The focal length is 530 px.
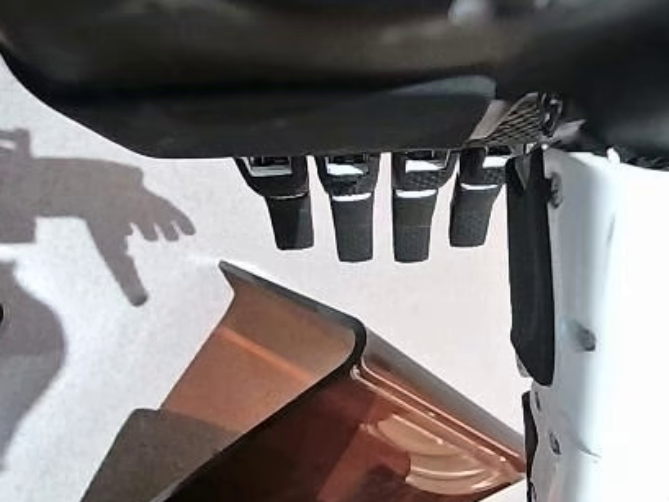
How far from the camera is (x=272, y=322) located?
719 mm

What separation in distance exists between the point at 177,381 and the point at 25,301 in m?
0.182

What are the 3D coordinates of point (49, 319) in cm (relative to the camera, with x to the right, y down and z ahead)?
(-29.3, 7.3, 57.5)

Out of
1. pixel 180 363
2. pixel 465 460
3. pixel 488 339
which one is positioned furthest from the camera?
pixel 488 339

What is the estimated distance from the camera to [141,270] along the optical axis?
0.629m

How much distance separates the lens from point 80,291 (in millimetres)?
592

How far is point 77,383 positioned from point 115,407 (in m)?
0.049

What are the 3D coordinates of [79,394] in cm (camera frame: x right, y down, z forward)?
(-27.3, 15.6, 58.7)

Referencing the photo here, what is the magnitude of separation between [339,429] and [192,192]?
37.9 cm

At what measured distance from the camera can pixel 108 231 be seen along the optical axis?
61.1 centimetres

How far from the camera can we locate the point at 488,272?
1.005 m

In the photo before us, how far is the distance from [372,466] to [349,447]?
45 millimetres

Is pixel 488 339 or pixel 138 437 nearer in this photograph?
pixel 138 437

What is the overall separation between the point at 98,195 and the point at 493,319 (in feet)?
2.357

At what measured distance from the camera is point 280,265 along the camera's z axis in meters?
0.736

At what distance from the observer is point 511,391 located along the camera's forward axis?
104.0 cm

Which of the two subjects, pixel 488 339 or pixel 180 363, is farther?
pixel 488 339

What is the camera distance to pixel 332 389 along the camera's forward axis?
0.368m

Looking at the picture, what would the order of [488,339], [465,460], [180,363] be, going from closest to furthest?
[465,460] < [180,363] < [488,339]

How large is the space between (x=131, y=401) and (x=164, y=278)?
0.145 m

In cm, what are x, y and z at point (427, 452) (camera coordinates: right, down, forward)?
(8.2, 17.7, 45.0)

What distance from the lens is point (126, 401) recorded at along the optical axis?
2.009 feet

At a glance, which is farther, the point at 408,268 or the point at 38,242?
the point at 408,268
